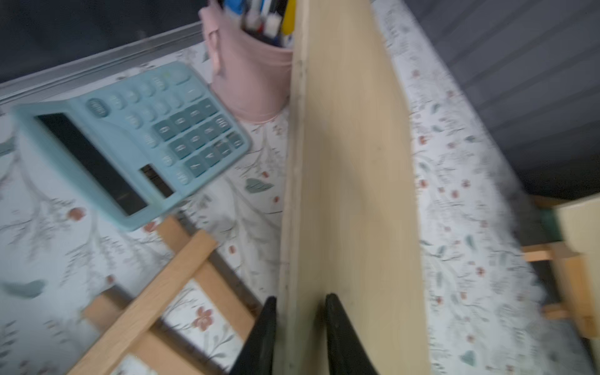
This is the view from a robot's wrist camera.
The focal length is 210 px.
[request] What's the along-axis gap between the gripper tips and the pink pen cup at (x=250, y=82)? Answer in inches.
[reply] 5.9 in from the fingertips.
[request] What's the along-axis gap between the gripper tips and the blue calculator at (x=130, y=142)? Answer in inches.
[reply] 4.9 in from the fingertips.
[request] Is the blue calculator at (x=130, y=142) found on the right side of the jaws from the camera's view? Reply YES or NO.
[reply] NO
[request] Is the gripper pointing at the pink pen cup at (x=250, y=82) tightly enough, meaning within 2 in? Reply YES or NO.
[reply] NO
